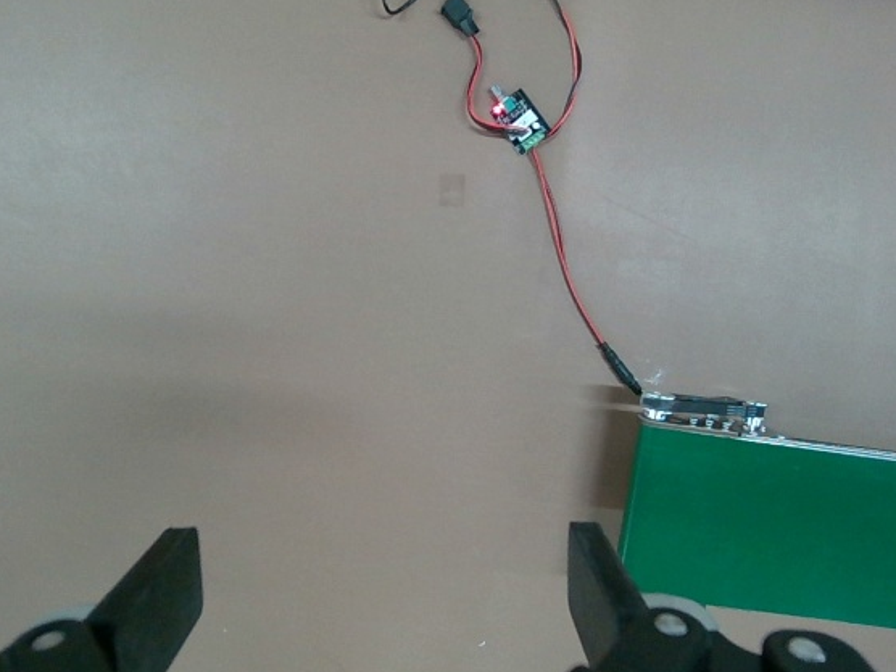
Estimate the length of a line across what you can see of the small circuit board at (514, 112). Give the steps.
True size ≈ 6.3 cm
Edge pixels: (496, 87), (537, 144)
Size in pixels = √((537 - 496)² + (144 - 87)²) = 70 px
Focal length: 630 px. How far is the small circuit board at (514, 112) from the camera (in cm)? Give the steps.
Depth = focal length × true size / size in pixels = 630 × 6.3 / 70 = 56.7 cm
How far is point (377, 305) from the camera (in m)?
0.579
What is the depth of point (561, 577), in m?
0.601
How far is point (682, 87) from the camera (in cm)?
56.9
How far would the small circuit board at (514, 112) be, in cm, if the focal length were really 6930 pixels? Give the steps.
Depth = focal length × true size / size in pixels = 6930 × 6.3 / 70 = 623.7 cm
